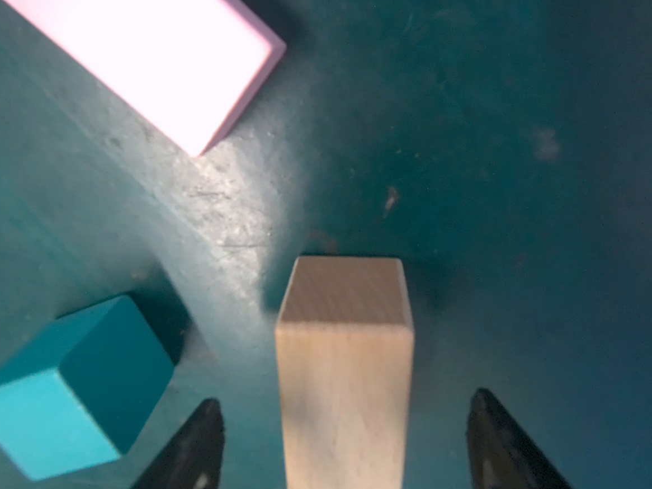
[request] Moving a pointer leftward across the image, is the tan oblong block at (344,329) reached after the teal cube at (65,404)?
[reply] No.
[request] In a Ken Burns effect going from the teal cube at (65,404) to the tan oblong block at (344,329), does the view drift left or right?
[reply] Right.
